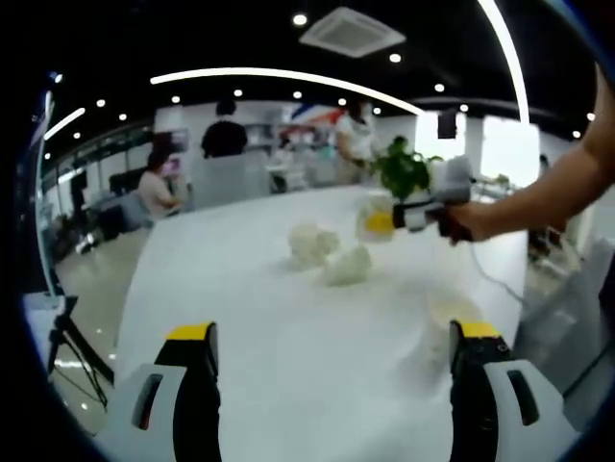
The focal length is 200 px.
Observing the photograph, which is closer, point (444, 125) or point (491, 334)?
point (491, 334)

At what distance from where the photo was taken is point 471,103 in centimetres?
313.3

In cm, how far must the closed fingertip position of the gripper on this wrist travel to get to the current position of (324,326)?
20.1

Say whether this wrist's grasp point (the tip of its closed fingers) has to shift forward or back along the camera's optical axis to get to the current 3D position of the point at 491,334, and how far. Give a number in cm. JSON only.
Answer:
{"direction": "back", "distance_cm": 5.3}

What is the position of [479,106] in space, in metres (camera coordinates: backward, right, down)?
(-3.356, 3.892, -3.352)

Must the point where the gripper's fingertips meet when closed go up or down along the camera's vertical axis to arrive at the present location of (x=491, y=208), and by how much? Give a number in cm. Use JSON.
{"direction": "up", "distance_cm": 9.7}

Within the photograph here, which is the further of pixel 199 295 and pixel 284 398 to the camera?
pixel 199 295

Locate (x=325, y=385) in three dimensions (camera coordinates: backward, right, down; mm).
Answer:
(-207, -4, 184)

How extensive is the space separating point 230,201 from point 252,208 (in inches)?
8.61

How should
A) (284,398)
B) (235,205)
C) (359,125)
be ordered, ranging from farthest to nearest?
(359,125), (235,205), (284,398)

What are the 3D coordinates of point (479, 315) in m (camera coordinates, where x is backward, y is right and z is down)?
(-0.184, 0.182, 0.094)

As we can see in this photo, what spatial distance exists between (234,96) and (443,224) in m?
5.46

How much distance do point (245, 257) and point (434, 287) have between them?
1.506 feet

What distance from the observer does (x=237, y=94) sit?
3731 mm

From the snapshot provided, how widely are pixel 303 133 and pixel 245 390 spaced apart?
19.172 ft

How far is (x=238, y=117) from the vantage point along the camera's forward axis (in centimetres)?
406.3

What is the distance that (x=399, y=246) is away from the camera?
566 millimetres

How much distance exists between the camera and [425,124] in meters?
4.87

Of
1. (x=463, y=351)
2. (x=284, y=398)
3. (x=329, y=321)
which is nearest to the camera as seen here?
(x=463, y=351)

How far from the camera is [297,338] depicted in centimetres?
28.0

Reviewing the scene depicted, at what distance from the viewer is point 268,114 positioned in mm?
4452

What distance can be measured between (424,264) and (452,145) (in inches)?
221.64

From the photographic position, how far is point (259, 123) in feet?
14.49

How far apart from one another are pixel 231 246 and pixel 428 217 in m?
0.51

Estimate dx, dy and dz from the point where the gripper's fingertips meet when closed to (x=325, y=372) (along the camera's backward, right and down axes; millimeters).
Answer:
(-101, -2, 126)

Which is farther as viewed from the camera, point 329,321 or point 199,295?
point 199,295

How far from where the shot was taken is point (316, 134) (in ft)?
16.93
